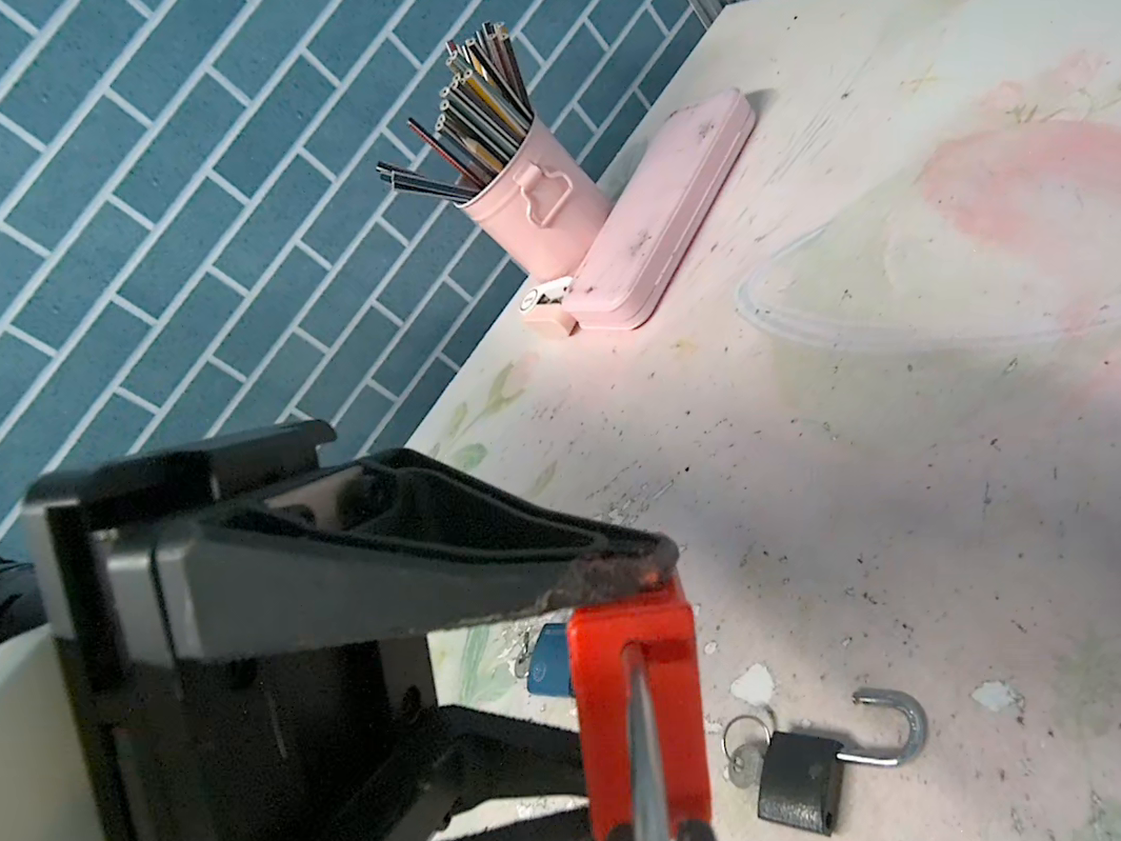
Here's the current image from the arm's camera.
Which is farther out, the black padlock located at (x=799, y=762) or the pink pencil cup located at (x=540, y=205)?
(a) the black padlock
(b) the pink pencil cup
(b) the pink pencil cup
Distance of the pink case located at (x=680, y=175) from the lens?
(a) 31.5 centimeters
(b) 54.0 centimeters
(b) 54.0 centimeters
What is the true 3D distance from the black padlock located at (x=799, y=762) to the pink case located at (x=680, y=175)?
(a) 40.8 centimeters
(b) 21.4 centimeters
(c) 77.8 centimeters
(a) 40.8 centimeters
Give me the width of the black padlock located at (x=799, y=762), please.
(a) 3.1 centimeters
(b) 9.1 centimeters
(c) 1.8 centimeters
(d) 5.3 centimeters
(a) 3.1 centimeters
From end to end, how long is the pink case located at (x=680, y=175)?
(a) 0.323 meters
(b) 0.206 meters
(b) 0.206 meters
